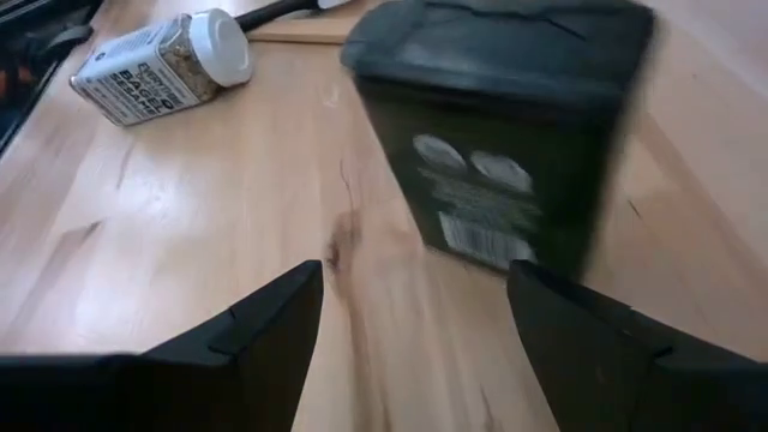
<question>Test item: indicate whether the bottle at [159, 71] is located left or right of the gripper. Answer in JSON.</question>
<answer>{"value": "left"}</answer>
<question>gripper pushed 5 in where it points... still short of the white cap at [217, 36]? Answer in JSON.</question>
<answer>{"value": true}</answer>
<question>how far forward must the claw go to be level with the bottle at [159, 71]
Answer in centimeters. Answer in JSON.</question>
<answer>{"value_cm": 15.8}</answer>
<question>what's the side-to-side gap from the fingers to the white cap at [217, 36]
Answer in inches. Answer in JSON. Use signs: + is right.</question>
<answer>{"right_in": -4.3}</answer>
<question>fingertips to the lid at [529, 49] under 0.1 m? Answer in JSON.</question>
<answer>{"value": true}</answer>
